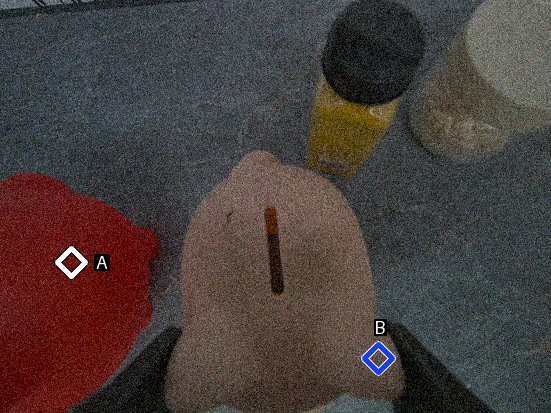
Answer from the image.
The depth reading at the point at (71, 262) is 11.6 centimeters.
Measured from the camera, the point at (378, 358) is 6.8 centimeters away.
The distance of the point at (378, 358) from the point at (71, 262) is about 13.9 centimeters.
